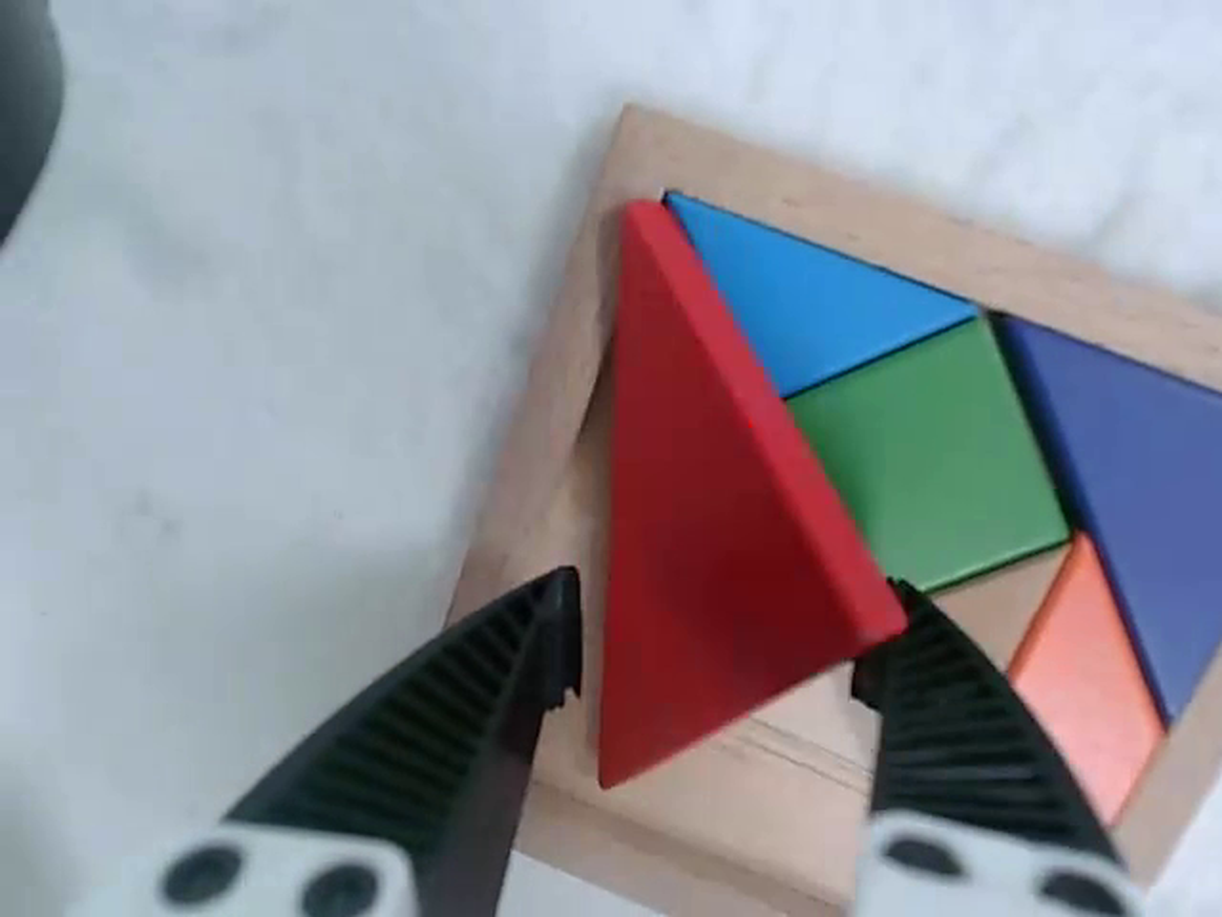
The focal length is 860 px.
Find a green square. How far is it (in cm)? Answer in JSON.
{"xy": [923, 440], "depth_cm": 12.4}
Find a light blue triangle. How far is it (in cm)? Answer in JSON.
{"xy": [816, 310], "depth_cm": 12.2}
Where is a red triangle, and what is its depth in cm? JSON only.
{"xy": [749, 587], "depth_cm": 10.5}
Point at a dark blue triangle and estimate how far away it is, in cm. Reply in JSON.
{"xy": [1131, 430], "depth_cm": 12.1}
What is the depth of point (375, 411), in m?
0.142
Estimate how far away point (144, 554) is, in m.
0.152
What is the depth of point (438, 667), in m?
0.101
